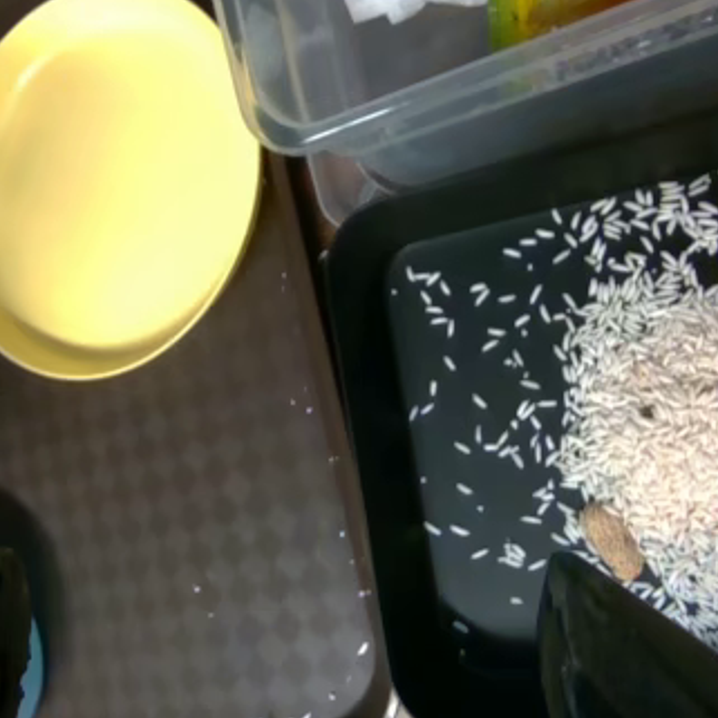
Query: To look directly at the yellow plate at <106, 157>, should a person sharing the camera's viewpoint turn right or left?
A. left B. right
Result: A. left
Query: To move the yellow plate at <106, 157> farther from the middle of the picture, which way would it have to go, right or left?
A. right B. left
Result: B. left
